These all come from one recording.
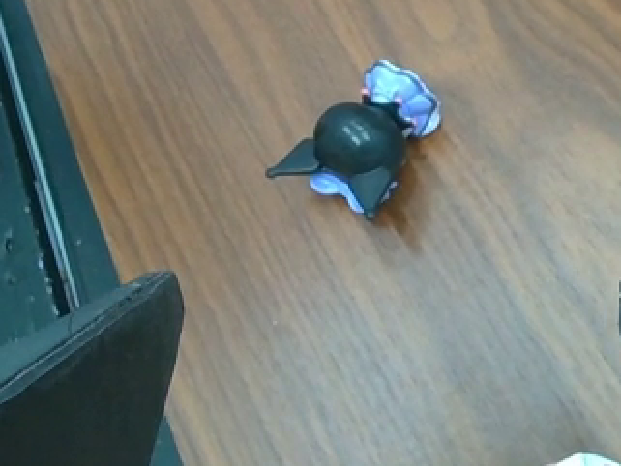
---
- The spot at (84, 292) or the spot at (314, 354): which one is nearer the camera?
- the spot at (314, 354)
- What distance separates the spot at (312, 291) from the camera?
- 0.296m
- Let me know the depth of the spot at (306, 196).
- 0.313m
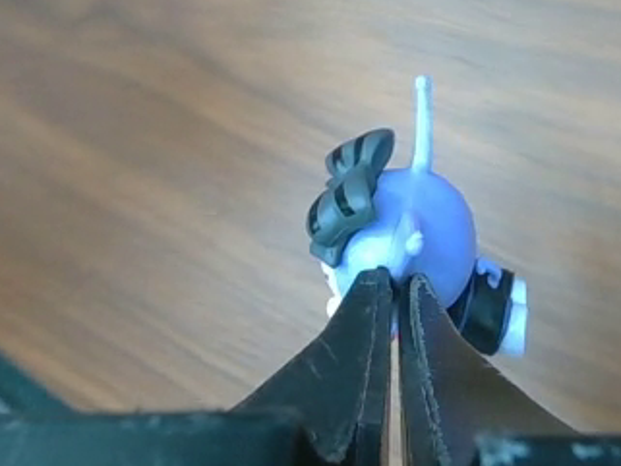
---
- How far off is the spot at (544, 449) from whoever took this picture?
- 0.033m
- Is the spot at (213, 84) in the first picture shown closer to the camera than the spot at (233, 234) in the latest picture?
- no
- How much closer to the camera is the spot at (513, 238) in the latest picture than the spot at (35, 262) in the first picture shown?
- 0.104m
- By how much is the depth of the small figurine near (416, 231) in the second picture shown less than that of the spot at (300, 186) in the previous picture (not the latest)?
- 0.169m
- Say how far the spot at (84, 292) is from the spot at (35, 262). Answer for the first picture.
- 0.029m
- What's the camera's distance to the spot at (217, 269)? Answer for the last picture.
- 0.305m
